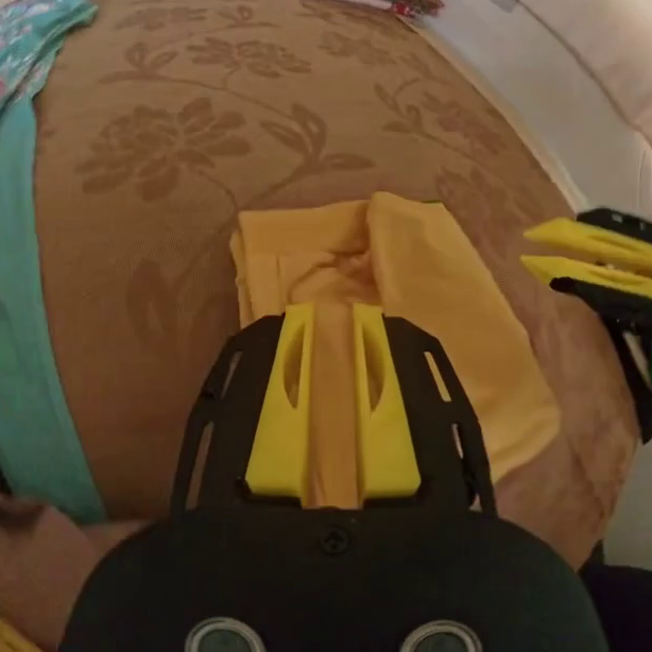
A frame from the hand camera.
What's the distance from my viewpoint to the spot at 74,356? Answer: I'd estimate 19.5 cm.
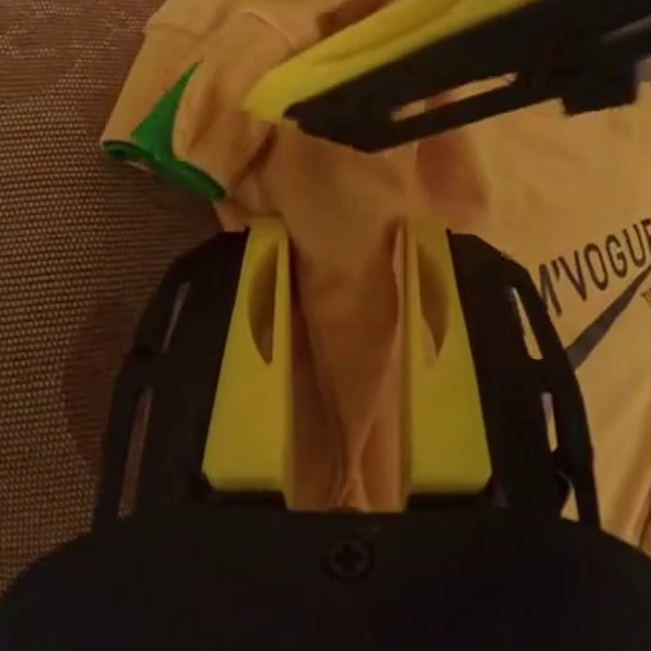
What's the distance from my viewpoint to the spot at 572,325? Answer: I'd estimate 25.1 cm.
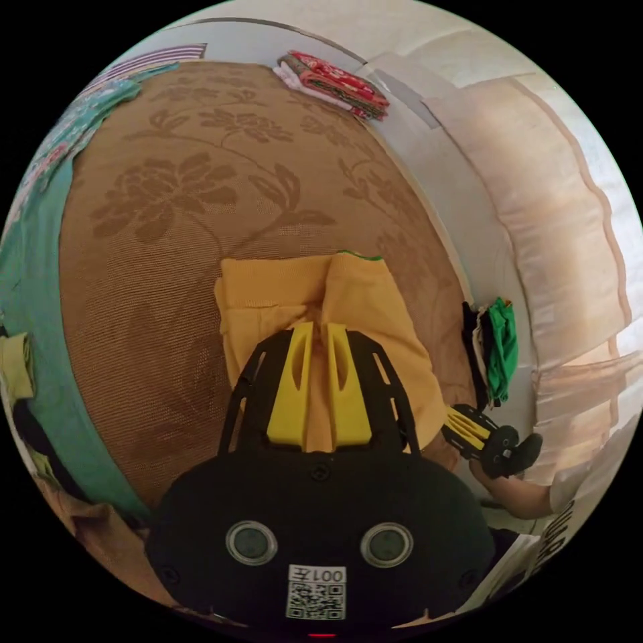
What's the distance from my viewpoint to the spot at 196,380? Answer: I'd estimate 14.9 cm.
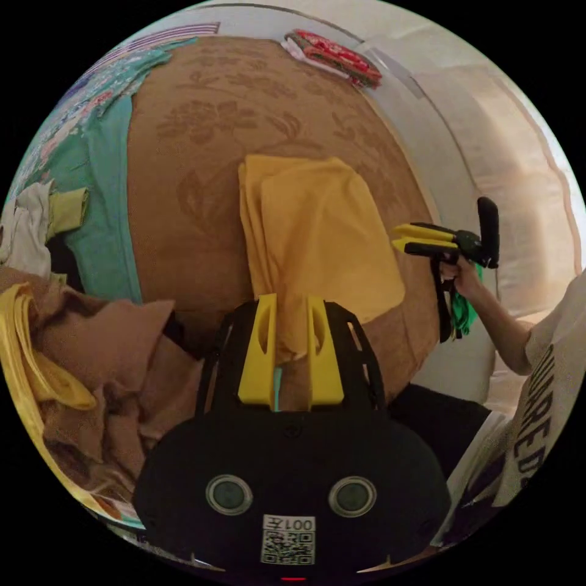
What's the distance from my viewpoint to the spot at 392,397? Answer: I'd estimate 35.4 cm.
